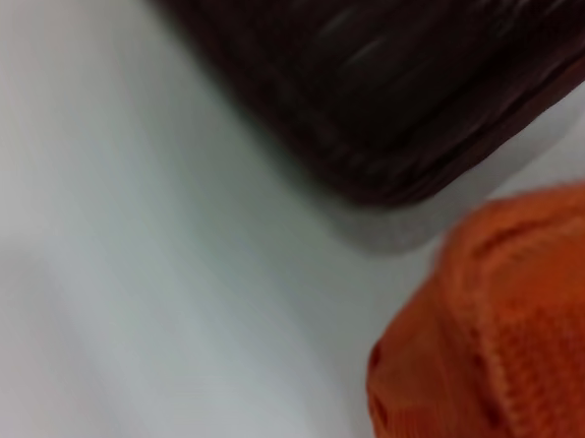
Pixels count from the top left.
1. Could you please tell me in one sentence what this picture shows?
It is a blurry close-up of a dark brown, leather-like item and an orange fabric item against a pale, whitish background.
2. From where this photo was taken, how far away is the surface at [95, 228]?
28.8cm
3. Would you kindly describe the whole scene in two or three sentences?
A dark brown, shiny item with a rounded corner and a stitched-looking edge is at the top of the view. An orange fabric item with a ribbed texture is at the lower right. The rest of the view is a plain, pale surface with soft shadows, and the photo is somewhat blurry.
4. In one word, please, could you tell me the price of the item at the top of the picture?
Unknown
5. please estimate depth for the surface at [7, 115]
29.6cm
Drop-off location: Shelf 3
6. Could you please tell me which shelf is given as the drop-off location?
Shelf 3
7. Please report the distance between the lens and the point at [406, 88].
32.7cm
